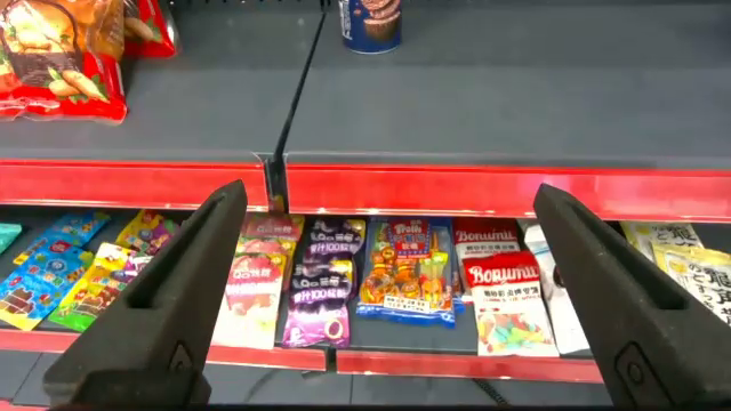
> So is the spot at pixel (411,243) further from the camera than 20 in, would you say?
Yes
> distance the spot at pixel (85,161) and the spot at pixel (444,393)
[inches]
About 35.6 in
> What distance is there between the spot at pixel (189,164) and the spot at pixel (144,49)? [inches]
About 8.7 in
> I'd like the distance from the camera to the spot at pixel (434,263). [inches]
About 25.6 in
